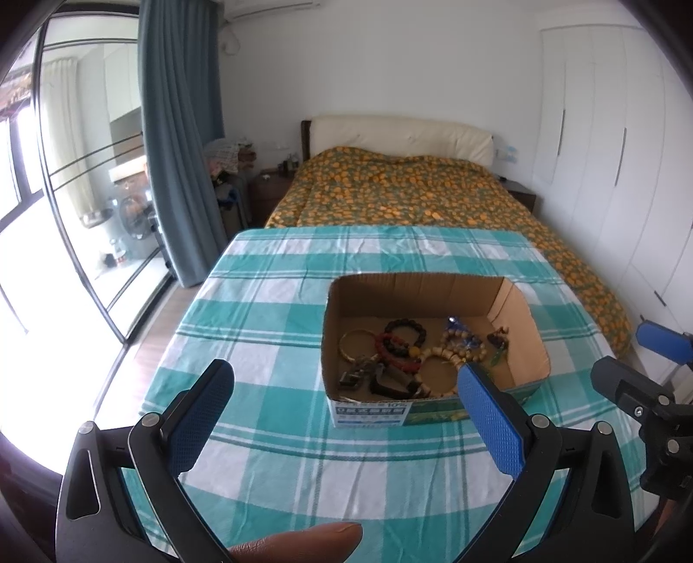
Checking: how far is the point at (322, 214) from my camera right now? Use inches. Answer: 59.0 inches
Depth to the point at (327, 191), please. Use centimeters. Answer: 178.7 centimeters
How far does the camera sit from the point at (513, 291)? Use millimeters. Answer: 370 millimeters
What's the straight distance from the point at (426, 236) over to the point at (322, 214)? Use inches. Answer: 36.5 inches
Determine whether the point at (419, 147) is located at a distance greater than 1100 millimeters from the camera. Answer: yes
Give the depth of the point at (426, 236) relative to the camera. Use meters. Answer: 0.686 meters
